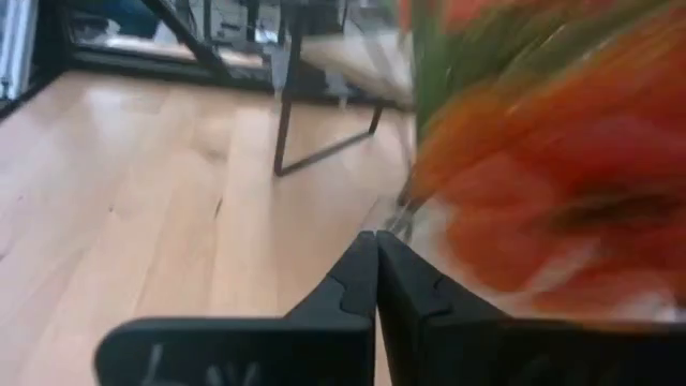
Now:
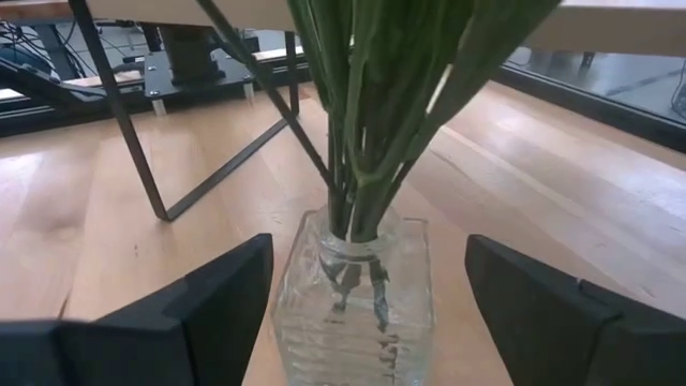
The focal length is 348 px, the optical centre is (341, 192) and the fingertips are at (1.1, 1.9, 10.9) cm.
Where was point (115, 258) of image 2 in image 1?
[247, 187]
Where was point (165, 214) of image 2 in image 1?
[279, 170]
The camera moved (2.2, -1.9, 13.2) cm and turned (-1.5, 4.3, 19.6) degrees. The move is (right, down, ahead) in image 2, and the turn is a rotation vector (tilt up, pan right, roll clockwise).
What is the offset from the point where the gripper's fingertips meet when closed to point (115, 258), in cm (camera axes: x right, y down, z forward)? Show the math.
Match in image 1: (247, 187)
Lens distortion: small
Without the rotation = (247, 187) rotated by (1.5, -4.3, -19.6) degrees = (221, 215)
Parallax in x = 221 - 115 = 106 px
Pixels from centre = 221 - 341 = -120 px
Depth = (focal length * move right - pixels from centre * move ahead) / parallax = (348 * 2.2 - (-120) * 13.2) / 106 = (765.6 - (-1584)) / 106 = 2349.6 / 106 = 22.2 cm
Right of the camera ≈ -14.6 cm
Down from the camera ≈ 4.3 cm
From the fingertips = (right, down, depth) - fingertips = (-14.6, 4.3, 22.2) - (1.1, 1.9, 10.9) = (-15.7, 2.4, 11.3) cm
Between the fingers? no
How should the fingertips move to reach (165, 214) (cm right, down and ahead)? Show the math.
Match in image 1: (279, 170)
Lens distortion: small
Without the rotation = (279, 170) rotated by (1.5, -4.3, -19.6) degrees = (247, 188)
Parallax in x = 247 - 165 = 82 px
Pixels from centre = 247 - 341 = -94 px
Depth = (focal length * move right - pixels from centre * move ahead) / parallax = (348 * 2.2 - (-94) * 13.2) / 82 = (765.6 - (-1240.8)) / 82 = 2006.4 / 82 = 24.5 cm
Right of the camera = (x - centre x) * depth / focal length = (165 - 341) * 24.5 / 348 = -12.4 cm
Down from the camera = (y - centre y) * depth / focal length = (214 - 192) * 24.5 / 348 = 1.5 cm
From the fingertips = (right, down, depth) - fingertips = (-12.4, 1.5, 24.5) - (1.1, 1.9, 10.9) = (-13.5, -0.4, 13.6) cm
Between the fingers? no
